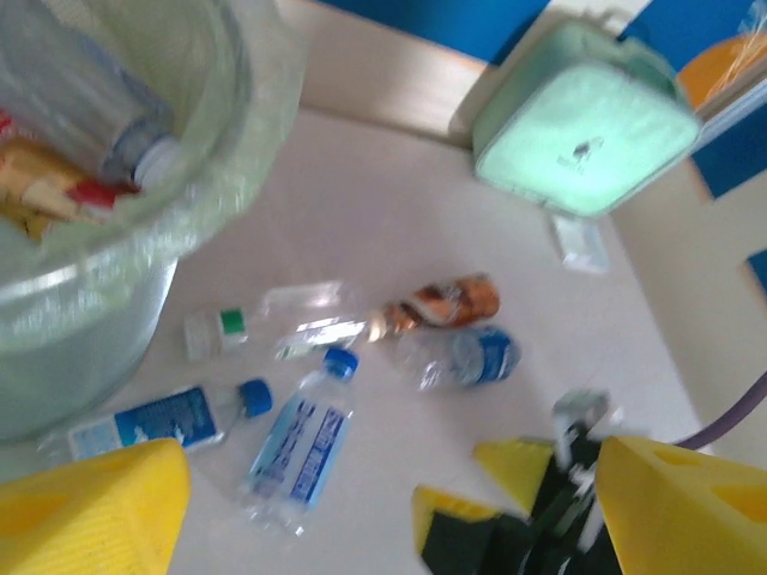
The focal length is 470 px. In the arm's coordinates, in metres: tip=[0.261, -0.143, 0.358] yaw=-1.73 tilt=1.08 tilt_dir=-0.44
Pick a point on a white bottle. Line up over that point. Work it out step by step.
White bottle: at (467, 356)
Where the gripper would land: (184, 549)
Gap right in the image: about 0.232 m
Gap up in the image: about 0.177 m
Image right, in the arm's axes = (cos(yaw), sin(yaw)) = (cos(-1.73), sin(-1.73)) = (-0.159, -0.987)
Image up, in the arm's axes = (-sin(yaw), cos(yaw)) = (0.987, -0.159)
Move = gap right * image right + gap up * image up = 0.232 * (-0.159, -0.987) + 0.177 * (0.987, -0.159) = (0.138, -0.257) m
Goal = tip + move = (0.261, -0.143) + (0.138, -0.257) = (0.399, -0.400) m
Distance to move = sqrt(0.138^2 + (-0.257)^2) = 0.292 m
Already lined up (within 0.02 m)? 0.292 >= 0.02, so no
